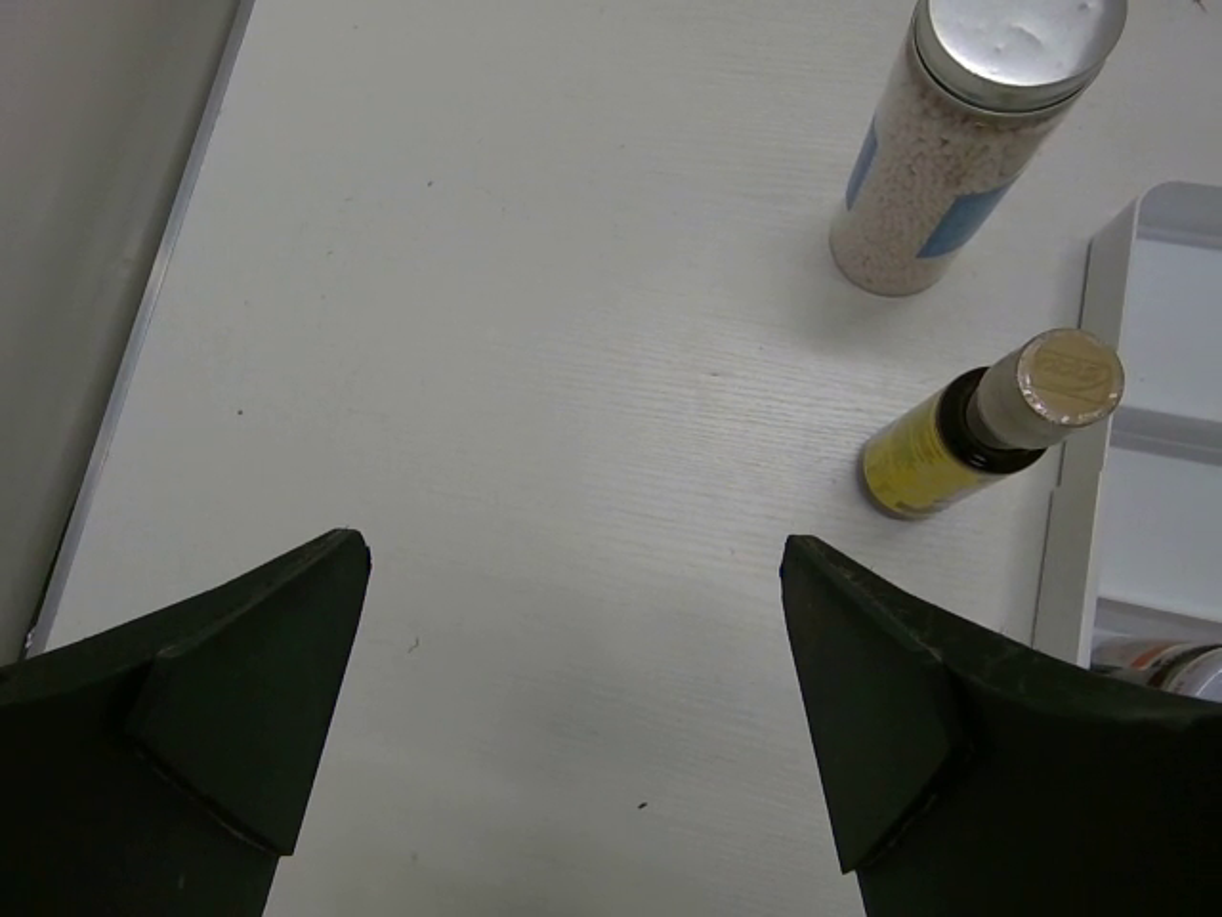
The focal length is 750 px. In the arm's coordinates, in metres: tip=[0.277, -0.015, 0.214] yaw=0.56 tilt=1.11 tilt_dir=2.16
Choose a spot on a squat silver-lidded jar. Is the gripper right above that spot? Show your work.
Squat silver-lidded jar: at (990, 71)
Where the gripper would land: (619, 599)
Error right in the picture ≈ 0.118 m
Error up in the picture ≈ 0.145 m
Picture right, in the arm's axes = (cos(yaw), sin(yaw)) = (cos(0.56), sin(0.56)) = (0.847, 0.531)
Picture up, in the arm's axes = (-sin(yaw), cos(yaw)) = (-0.531, 0.847)
Move = error right · picture right + error up · picture up = 0.118 · (0.847, 0.531) + 0.145 · (-0.531, 0.847) = (0.023, 0.185) m
New position = tip + move = (0.277, -0.015) + (0.023, 0.185) = (0.300, 0.170) m
Distance to move = √(0.023² + 0.185²) = 0.186 m
Lined up (within 0.02 m)? 0.186 ≥ 0.02, so no
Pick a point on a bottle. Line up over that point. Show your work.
Bottle: at (986, 428)
Where the gripper would land: (619, 599)
Error right in the picture ≈ 0.116 m
Error up in the picture ≈ 0.043 m
Picture right, in the arm's axes = (cos(yaw), sin(yaw)) = (cos(0.56), sin(0.56)) = (0.847, 0.531)
Picture up, in the arm's axes = (-sin(yaw), cos(yaw)) = (-0.531, 0.847)
Move = error right · picture right + error up · picture up = 0.116 · (0.847, 0.531) + 0.043 · (-0.531, 0.847) = (0.075, 0.098) m
New position = tip + move = (0.277, -0.015) + (0.075, 0.098) = (0.352, 0.083) m
Distance to move = √(0.075² + 0.098²) = 0.123 m
Lined up before the move (within 0.02 m)? 0.123 ≥ 0.02, so no
